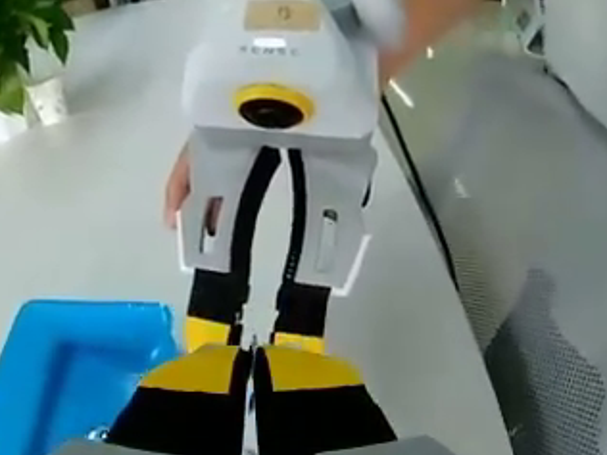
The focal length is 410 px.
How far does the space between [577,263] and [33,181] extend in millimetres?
607

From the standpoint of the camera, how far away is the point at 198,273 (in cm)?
17.3

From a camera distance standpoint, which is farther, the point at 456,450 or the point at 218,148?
the point at 456,450

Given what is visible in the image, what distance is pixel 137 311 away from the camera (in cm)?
25.1

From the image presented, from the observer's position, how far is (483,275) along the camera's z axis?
0.324 metres

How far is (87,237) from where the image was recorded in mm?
377

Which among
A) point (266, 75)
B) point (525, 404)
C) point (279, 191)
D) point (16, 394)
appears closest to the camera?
point (266, 75)

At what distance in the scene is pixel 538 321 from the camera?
27.0 centimetres

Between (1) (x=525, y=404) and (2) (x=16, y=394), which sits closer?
(2) (x=16, y=394)

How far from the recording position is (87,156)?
49.6 cm

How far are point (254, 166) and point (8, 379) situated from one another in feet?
0.739

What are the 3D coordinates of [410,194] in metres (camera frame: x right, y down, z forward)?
(0.111, -0.031, 0.411)

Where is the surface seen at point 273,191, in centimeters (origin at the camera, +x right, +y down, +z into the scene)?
(-3.1, -3.9, 42.7)

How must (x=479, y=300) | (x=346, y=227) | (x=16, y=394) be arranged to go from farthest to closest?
(x=479, y=300)
(x=16, y=394)
(x=346, y=227)

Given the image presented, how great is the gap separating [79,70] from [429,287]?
89.8 centimetres

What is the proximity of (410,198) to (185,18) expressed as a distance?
1.036 meters

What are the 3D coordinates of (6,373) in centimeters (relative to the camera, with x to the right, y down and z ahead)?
(-19.5, 11.1, 21.0)

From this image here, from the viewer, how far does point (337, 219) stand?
17.4cm

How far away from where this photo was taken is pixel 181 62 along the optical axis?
759 millimetres

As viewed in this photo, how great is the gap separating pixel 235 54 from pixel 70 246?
13.33 inches

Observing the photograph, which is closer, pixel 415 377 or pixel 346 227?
pixel 346 227

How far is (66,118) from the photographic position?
595 mm

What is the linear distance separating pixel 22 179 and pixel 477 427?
1.919 ft
